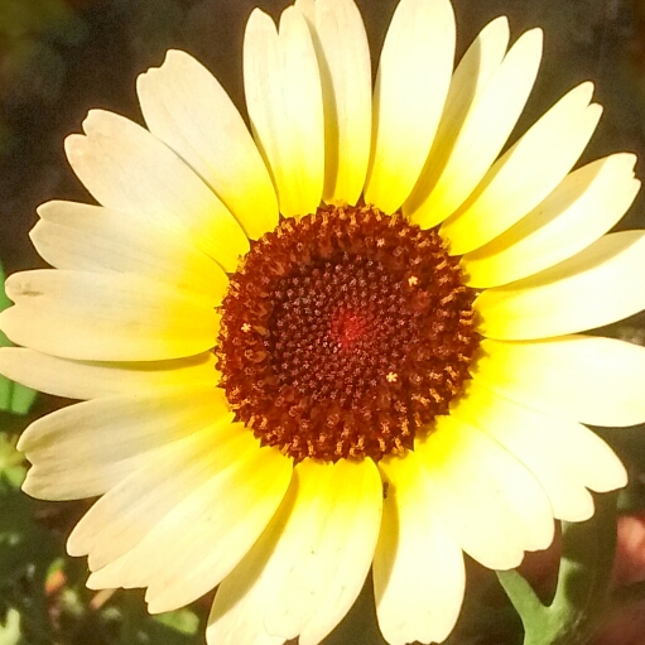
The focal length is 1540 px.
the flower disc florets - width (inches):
0.8
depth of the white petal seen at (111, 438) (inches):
4.8
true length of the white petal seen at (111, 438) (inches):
0.7
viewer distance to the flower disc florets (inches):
5.0
